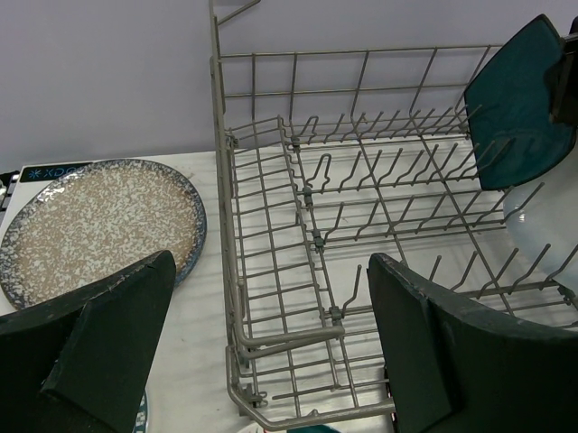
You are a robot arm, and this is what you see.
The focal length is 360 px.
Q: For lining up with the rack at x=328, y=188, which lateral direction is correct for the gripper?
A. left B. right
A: B.
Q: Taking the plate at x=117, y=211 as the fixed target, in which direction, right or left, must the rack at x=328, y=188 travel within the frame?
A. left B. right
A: A.
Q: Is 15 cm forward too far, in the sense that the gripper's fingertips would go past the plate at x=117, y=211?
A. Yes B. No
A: B.
